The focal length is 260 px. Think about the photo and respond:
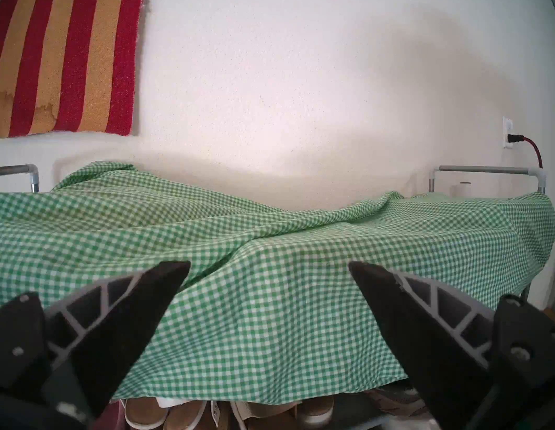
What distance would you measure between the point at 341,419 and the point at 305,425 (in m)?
0.05

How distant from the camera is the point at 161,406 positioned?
26.1cm

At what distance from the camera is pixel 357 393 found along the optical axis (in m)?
0.36

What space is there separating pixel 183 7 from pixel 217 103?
20.8cm

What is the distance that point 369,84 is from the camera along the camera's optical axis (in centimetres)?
57.3

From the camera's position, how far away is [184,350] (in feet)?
0.59

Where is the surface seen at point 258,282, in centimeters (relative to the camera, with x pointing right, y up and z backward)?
(-1.4, -5.1, -19.0)

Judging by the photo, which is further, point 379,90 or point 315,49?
point 379,90

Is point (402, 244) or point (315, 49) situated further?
point (315, 49)

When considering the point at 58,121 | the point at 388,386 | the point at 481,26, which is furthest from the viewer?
the point at 481,26

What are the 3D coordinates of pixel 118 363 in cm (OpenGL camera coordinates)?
(-4.8, -4.6, -6.9)

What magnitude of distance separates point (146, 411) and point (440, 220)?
0.44 m

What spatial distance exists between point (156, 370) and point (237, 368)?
0.206 ft

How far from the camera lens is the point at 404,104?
0.61 meters

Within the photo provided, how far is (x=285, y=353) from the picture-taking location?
0.653 ft

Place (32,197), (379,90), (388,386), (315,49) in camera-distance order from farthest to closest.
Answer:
(379,90) → (315,49) → (388,386) → (32,197)

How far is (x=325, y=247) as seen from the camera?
211mm

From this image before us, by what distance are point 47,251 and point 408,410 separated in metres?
0.43

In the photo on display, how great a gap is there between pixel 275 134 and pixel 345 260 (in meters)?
0.38

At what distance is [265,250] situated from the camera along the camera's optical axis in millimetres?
192

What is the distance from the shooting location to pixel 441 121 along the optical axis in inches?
25.84

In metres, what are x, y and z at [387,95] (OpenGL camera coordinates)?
(0.275, 0.293, -0.592)
